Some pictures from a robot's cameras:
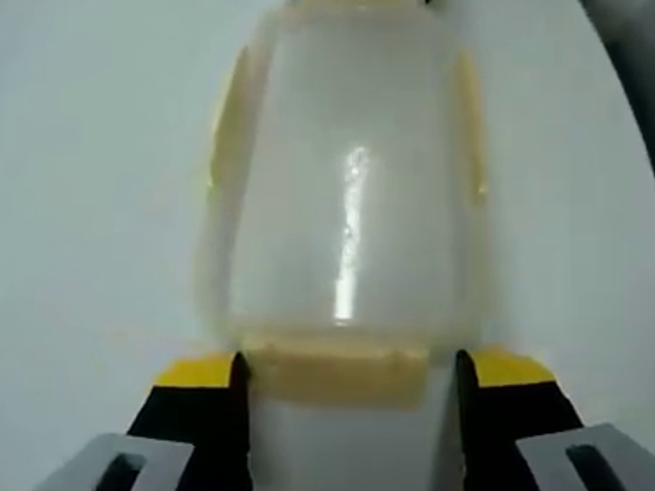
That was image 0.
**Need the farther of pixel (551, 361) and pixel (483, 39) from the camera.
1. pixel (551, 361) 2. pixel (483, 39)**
2.

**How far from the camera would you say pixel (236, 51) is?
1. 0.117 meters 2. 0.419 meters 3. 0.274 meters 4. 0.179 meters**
4.

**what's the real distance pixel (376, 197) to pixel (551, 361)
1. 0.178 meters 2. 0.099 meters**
2.

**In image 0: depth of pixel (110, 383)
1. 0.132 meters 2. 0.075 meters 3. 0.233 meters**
1.

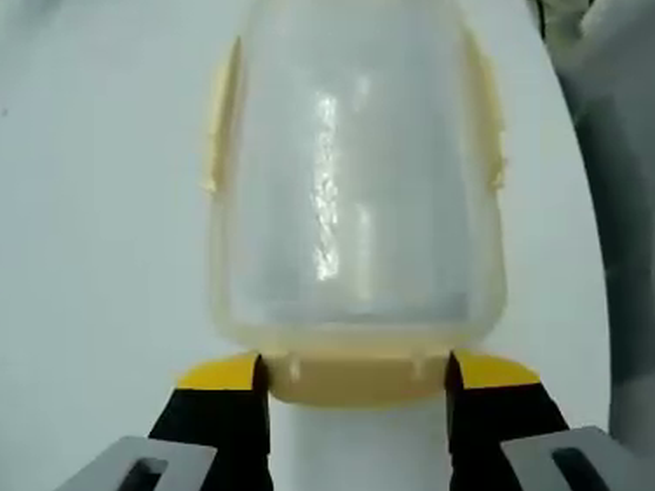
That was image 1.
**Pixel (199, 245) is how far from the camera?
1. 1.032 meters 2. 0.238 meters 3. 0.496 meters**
2.

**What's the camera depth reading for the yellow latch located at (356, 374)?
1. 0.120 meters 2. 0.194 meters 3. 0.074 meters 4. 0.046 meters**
1.

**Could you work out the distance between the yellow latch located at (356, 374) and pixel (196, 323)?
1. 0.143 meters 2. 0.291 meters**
1.

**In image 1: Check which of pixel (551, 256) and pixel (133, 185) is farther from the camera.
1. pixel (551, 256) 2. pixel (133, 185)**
2.

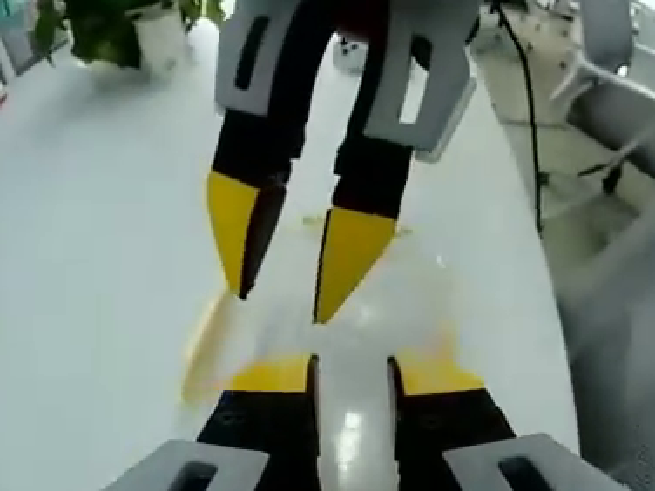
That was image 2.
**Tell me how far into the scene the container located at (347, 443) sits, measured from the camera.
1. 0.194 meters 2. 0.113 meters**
1.

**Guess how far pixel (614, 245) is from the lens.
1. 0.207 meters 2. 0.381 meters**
1.

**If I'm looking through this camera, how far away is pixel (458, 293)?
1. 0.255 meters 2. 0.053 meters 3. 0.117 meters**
1.

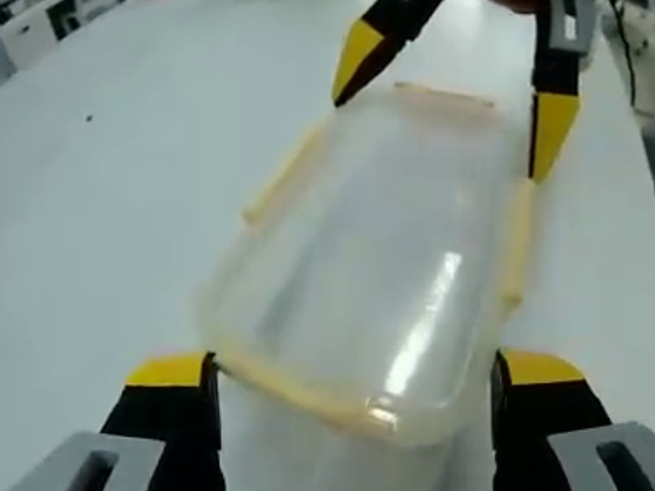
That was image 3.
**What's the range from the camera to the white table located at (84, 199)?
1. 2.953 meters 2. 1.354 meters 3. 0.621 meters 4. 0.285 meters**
4.

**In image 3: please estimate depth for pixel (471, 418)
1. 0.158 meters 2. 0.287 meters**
1.

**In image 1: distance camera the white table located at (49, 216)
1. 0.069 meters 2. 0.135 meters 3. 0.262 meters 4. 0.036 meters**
3.

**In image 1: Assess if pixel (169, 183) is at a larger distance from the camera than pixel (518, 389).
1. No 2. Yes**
2.

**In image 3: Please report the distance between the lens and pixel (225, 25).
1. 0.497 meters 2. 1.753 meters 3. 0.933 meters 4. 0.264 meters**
1.

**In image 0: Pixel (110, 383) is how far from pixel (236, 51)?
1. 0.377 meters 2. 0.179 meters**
2.

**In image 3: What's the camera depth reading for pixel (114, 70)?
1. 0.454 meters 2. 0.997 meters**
1.

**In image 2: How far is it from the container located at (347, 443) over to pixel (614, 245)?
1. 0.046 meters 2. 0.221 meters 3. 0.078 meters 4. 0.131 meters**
2.

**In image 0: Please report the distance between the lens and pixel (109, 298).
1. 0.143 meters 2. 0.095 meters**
1.

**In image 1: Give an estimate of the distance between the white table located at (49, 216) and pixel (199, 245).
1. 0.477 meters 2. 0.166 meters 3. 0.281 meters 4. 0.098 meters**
2.

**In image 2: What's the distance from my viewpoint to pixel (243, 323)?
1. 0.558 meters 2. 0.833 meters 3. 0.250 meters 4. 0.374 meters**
3.

